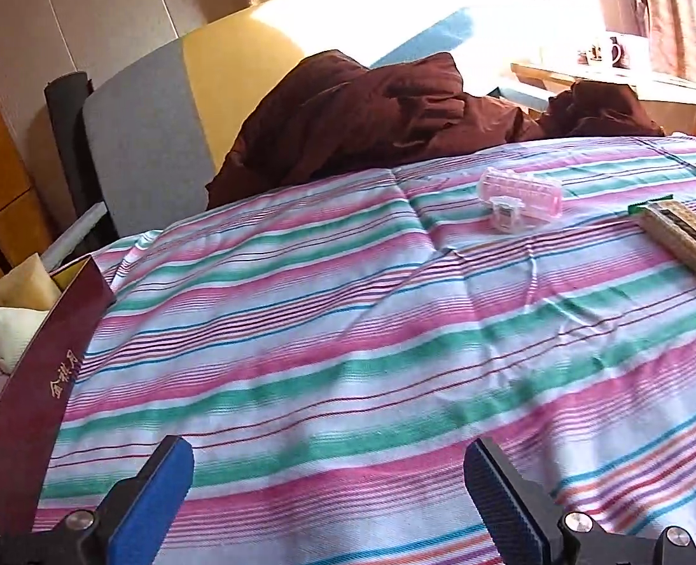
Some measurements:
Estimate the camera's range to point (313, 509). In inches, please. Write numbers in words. five inches
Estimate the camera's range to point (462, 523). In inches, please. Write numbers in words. five inches
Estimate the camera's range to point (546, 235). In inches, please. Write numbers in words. ten inches
